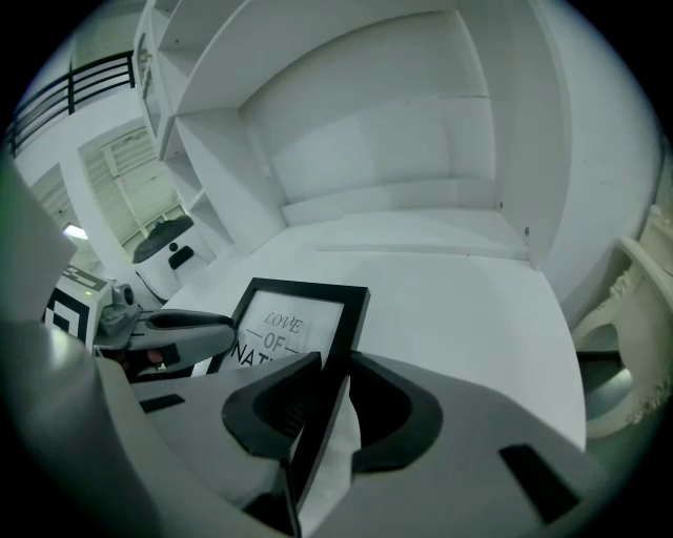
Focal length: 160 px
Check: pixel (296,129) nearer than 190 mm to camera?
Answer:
no
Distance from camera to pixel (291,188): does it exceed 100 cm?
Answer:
no
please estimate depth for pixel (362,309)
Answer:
12.5 cm
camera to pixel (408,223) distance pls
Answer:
32.0 cm
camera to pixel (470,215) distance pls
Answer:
27.4 cm
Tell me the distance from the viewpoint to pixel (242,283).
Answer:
37.0 cm
